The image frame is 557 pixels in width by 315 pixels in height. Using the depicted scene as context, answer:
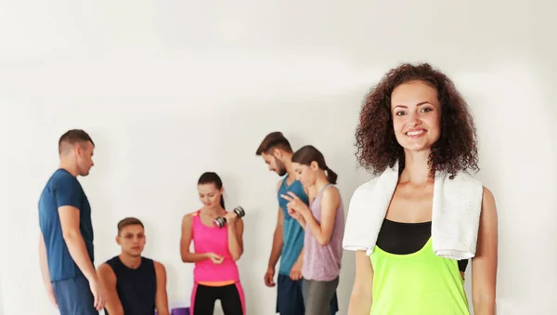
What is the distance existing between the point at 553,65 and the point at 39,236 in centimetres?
281

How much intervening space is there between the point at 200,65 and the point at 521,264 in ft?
6.62

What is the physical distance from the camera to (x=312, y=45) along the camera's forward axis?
344cm

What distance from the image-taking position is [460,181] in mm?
1883

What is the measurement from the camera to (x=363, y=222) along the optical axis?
1938 millimetres

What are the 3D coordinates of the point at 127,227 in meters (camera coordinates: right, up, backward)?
(-0.76, -0.35, -3.25)

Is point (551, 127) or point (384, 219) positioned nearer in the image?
point (384, 219)

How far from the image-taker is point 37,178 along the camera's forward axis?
10.5ft

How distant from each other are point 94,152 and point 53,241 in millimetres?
473

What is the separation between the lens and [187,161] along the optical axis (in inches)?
132

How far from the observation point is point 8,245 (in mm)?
3166

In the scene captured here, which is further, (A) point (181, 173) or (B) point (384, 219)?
(A) point (181, 173)

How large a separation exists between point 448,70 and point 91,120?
1.90 metres

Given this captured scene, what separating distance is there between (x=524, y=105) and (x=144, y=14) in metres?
2.06

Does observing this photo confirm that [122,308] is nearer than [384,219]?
No

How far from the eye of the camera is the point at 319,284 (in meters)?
3.16

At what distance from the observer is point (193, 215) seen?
333 centimetres

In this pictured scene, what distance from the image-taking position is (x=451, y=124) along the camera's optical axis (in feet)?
6.41

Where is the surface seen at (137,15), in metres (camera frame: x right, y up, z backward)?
(-0.72, 0.72, -3.30)

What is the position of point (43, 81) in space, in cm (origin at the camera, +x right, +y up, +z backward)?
(-117, 38, -321)

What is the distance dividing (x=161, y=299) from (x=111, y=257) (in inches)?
12.6
